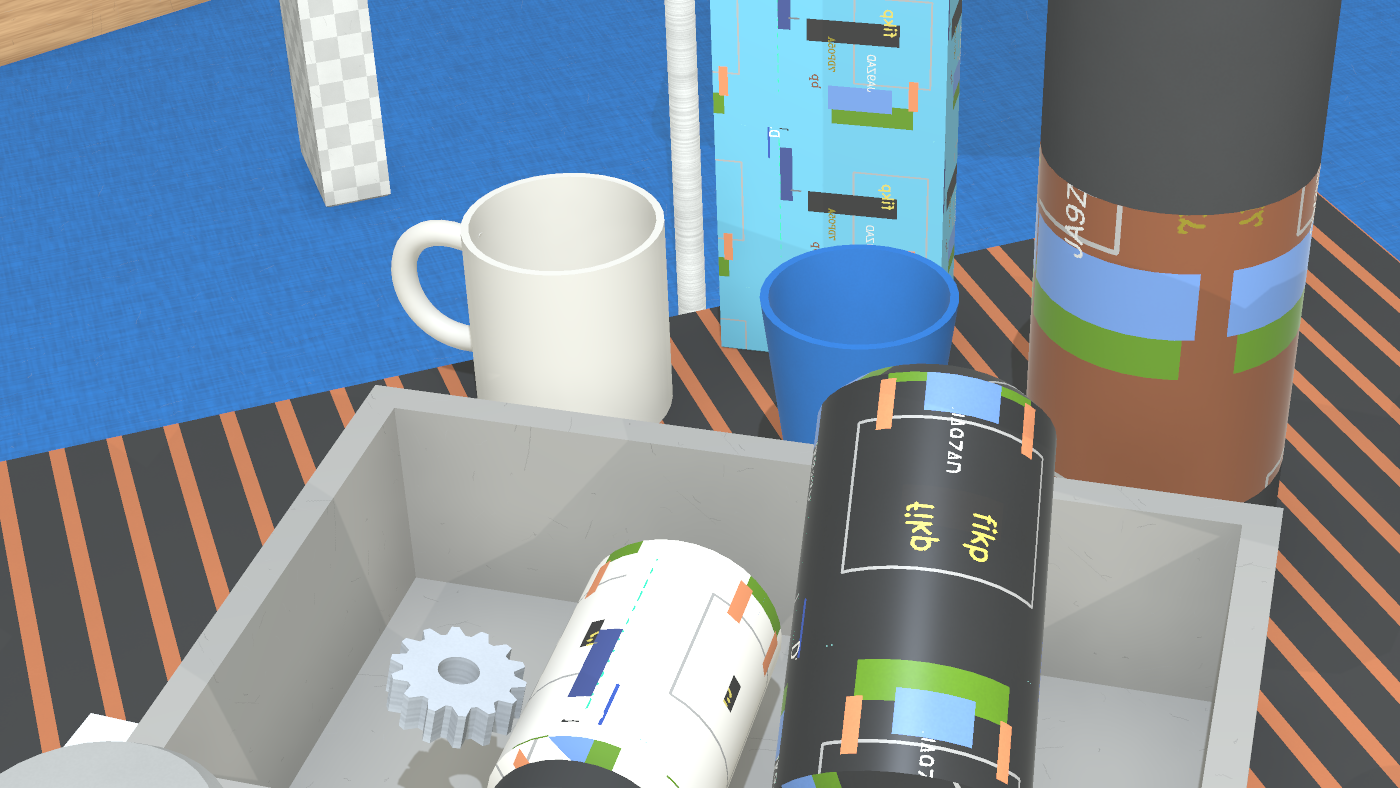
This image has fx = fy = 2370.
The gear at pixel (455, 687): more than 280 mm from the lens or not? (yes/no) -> yes
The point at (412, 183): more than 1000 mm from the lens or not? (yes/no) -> yes
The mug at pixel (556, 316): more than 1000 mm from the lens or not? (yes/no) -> no
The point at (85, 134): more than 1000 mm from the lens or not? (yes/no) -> yes
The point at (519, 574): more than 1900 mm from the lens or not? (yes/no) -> no
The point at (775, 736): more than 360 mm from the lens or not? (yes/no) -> yes
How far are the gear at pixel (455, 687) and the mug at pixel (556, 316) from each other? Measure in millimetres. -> about 210 mm
